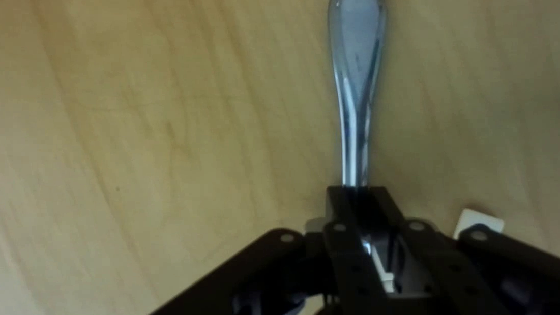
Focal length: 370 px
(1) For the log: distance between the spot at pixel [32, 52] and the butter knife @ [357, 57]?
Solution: 15.0 centimeters.
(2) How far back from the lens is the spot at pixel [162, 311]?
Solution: 8.9 centimeters.
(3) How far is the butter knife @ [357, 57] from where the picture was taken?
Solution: 16.2 centimeters.
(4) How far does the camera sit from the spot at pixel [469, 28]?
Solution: 16.8 centimeters.
